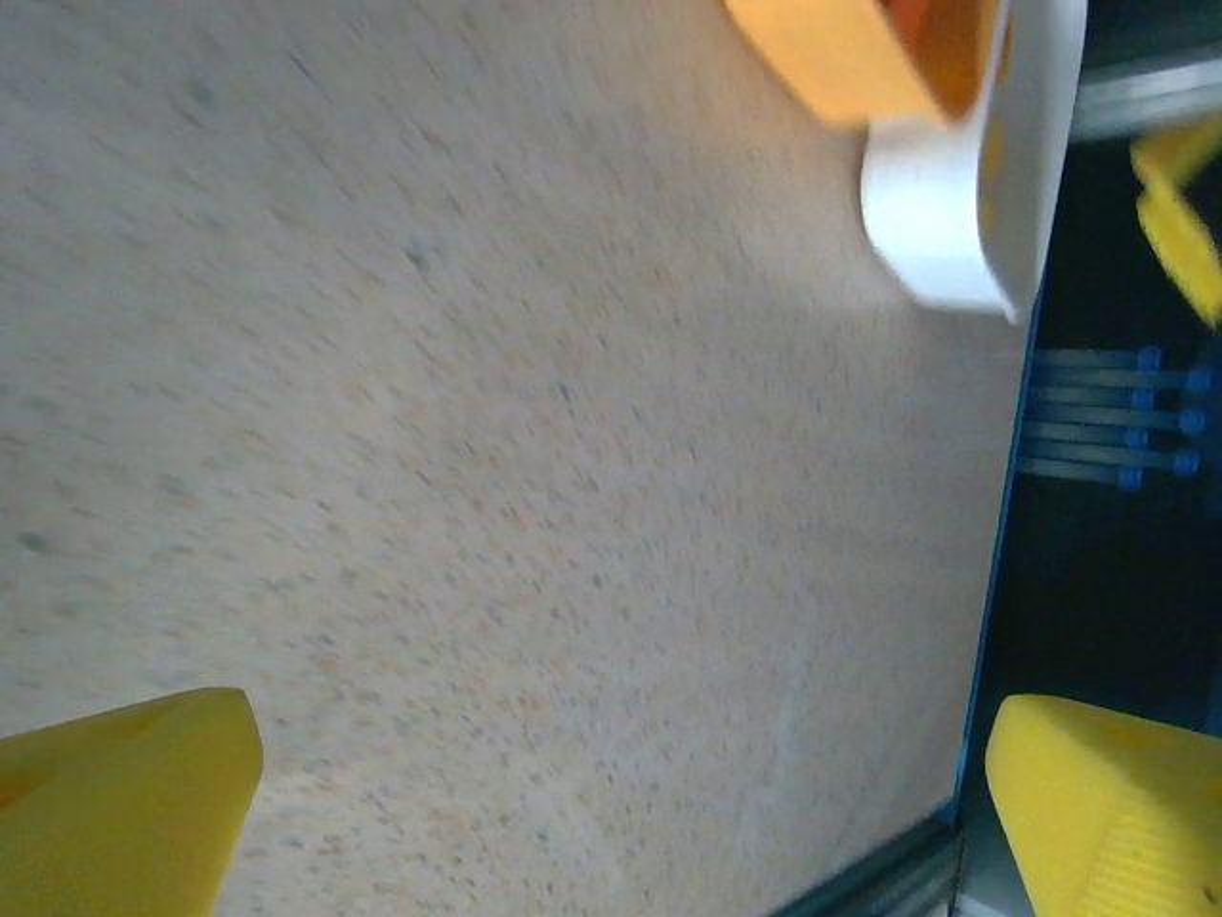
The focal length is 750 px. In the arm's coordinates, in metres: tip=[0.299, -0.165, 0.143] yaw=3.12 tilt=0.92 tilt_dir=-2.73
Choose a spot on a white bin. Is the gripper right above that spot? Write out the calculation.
White bin: pixel (946, 209)
Going straight down, the gripper lands at: (207, 550)
Error right in the image ≈ 0.325 m
Error up in the image ≈ 0.119 m
Image right, in the arm's axes = (cos(yaw), sin(yaw)) = (cos(3.12), sin(3.12)) = (-1.000, 0.022)
Image up, in the arm's axes = (-sin(yaw), cos(yaw)) = (-0.022, -1.000)
Move = error right × image right + error up × image up = 0.325 × (-1.000, 0.022) + 0.119 × (-0.022, -1.000) = (-0.328, -0.112) m
New position = tip + move = (0.299, -0.165) + (-0.328, -0.112) = (-0.029, -0.277) m
Length of the move = √((-0.328)² + (-0.112)²) = 0.347 m
Lined up (within 0.02 m)? 0.347 ≥ 0.02, so no
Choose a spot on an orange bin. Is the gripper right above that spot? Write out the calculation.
Orange bin: pixel (841, 48)
Going straight down, the gripper lands at: (207, 550)
Error right in the image ≈ 0.228 m
Error up in the image ≈ 0.168 m
Image right, in the arm's axes = (cos(yaw), sin(yaw)) = (cos(3.12), sin(3.12)) = (-1.000, 0.022)
Image up, in the arm's axes = (-sin(yaw), cos(yaw)) = (-0.022, -1.000)
Move = error right × image right + error up × image up = 0.228 × (-1.000, 0.022) + 0.168 × (-0.022, -1.000) = (-0.232, -0.163) m
New position = tip + move = (0.299, -0.165) + (-0.232, -0.163) = (0.067, -0.328) m
Length of the move = √((-0.232)² + (-0.163)²) = 0.284 m
Lined up (within 0.02 m)? 0.284 ≥ 0.02, so no
